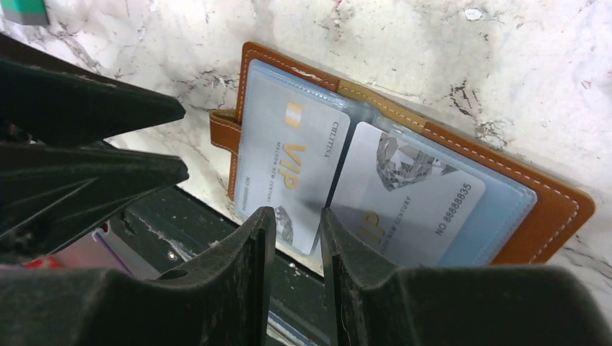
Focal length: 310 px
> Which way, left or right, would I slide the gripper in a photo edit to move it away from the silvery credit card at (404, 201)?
left
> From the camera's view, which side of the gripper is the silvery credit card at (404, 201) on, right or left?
right
